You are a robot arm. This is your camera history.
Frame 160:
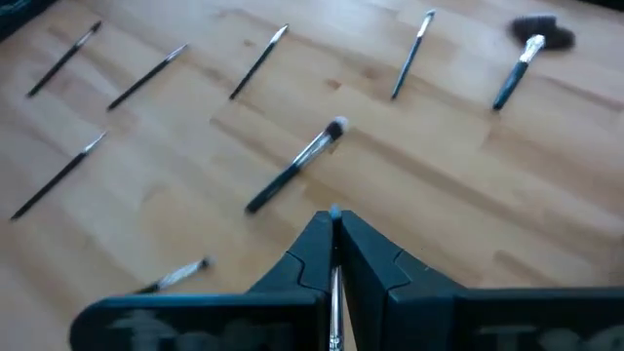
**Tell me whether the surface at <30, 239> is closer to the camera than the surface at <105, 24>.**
yes

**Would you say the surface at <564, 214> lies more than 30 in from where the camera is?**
no

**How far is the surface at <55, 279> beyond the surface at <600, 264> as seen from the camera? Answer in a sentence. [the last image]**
Measured from the camera, the surface at <55, 279> sits behind the surface at <600, 264> by 2.0 in.

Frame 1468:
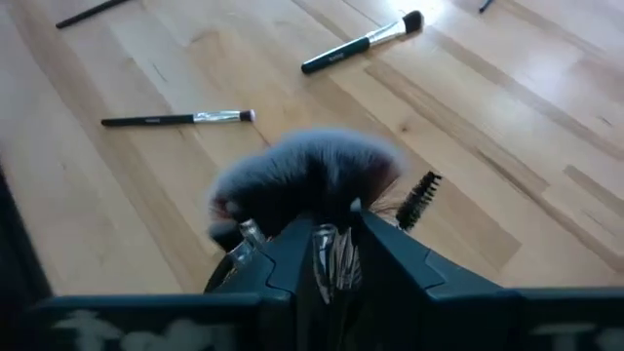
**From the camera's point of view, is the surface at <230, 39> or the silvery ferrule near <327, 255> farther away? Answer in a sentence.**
Measured from the camera, the farther of the silvery ferrule near <327, 255> and the surface at <230, 39> is the surface at <230, 39>.

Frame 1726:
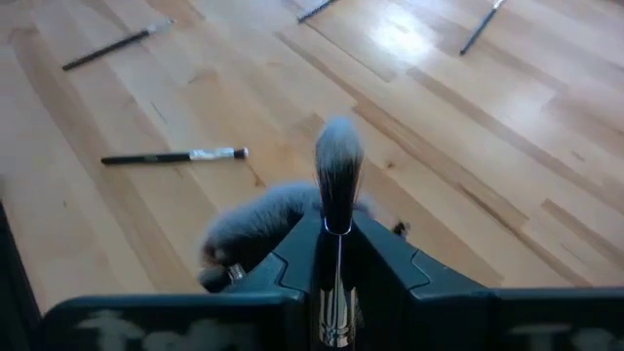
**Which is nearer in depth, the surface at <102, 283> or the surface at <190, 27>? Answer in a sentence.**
Of the surface at <190, 27> and the surface at <102, 283>, the one nearer the lens is the surface at <102, 283>.

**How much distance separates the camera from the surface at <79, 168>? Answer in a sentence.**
The distance from the camera to the surface at <79, 168> is 11.6 in.

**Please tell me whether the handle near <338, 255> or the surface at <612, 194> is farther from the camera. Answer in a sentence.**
Of the handle near <338, 255> and the surface at <612, 194>, the one with the larger depth is the surface at <612, 194>.

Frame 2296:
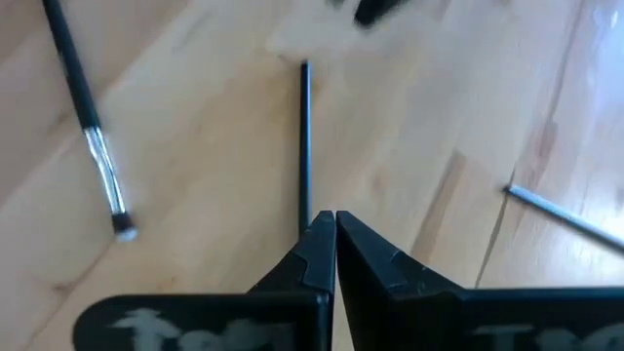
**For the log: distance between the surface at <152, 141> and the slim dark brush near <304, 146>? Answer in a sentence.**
The direct distance between the surface at <152, 141> and the slim dark brush near <304, 146> works out to 3.0 in.

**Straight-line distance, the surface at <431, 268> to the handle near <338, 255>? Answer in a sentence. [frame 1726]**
The 3D distance between the surface at <431, 268> and the handle near <338, 255> comes to 1.2 in.

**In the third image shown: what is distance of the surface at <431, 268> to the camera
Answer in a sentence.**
The camera sees the surface at <431, 268> at a depth of 2.6 in.

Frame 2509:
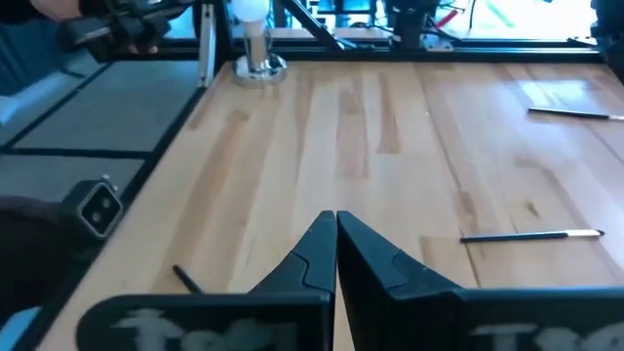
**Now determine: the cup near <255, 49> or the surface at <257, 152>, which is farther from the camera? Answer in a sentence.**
From the camera's viewpoint, the farther of the cup near <255, 49> and the surface at <257, 152> is the cup near <255, 49>.

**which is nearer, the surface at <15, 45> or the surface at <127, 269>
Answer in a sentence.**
Comparing the surface at <15, 45> with the surface at <127, 269>, the nearer to the camera is the surface at <127, 269>.

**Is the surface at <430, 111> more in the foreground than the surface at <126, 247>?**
no

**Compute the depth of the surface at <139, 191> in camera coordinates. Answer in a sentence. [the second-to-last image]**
Looking through the camera, the surface at <139, 191> is about 5.9 in away.

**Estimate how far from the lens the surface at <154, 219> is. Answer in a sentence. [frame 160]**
The range from the camera to the surface at <154, 219> is 13.5 in.

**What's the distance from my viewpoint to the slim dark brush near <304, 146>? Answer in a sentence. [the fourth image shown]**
The slim dark brush near <304, 146> sits 6.9 in from the camera.

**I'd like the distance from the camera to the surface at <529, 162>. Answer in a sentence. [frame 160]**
By my estimate, the surface at <529, 162> is 12.7 in from the camera.

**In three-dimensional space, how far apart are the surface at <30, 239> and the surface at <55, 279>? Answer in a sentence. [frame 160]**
A string stretched from the surface at <30, 239> to the surface at <55, 279> would measure 2.5 in.

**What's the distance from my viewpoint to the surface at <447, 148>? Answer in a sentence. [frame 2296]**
The camera sees the surface at <447, 148> at a depth of 7.8 in.

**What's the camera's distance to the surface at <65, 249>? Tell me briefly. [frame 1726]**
The surface at <65, 249> is at a depth of 10.0 in.

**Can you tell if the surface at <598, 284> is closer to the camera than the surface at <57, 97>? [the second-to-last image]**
no

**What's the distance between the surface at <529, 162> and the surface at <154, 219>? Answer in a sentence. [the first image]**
From the surface at <529, 162> to the surface at <154, 219> it is 15.7 in.

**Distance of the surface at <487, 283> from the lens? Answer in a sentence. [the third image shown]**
The distance between the lens and the surface at <487, 283> is 9.3 in.

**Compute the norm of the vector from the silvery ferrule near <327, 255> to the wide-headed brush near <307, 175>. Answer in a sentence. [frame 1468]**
Going straight from the silvery ferrule near <327, 255> to the wide-headed brush near <307, 175> covers 1.1 in.

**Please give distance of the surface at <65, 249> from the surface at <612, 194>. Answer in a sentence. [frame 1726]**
The 3D distance between the surface at <65, 249> and the surface at <612, 194> comes to 18.2 in.

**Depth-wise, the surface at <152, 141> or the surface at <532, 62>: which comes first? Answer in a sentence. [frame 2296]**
Looking at the surface at <152, 141> and the surface at <532, 62>, the camera sits closer to the surface at <152, 141>.

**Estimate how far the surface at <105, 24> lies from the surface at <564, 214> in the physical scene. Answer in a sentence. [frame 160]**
The surface at <564, 214> and the surface at <105, 24> are 25.8 in apart.

